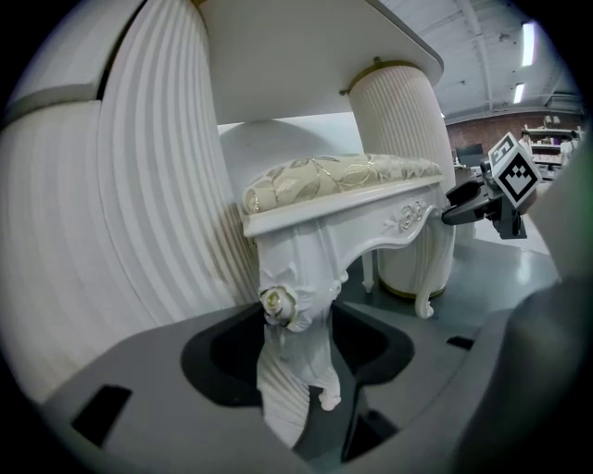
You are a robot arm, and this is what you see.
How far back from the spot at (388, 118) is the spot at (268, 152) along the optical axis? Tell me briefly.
26.0 centimetres farther.

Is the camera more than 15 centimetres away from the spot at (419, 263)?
yes

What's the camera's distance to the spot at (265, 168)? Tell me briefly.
It's about 53.6 centimetres away.

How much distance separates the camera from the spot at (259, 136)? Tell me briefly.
It's about 48.6 centimetres away.

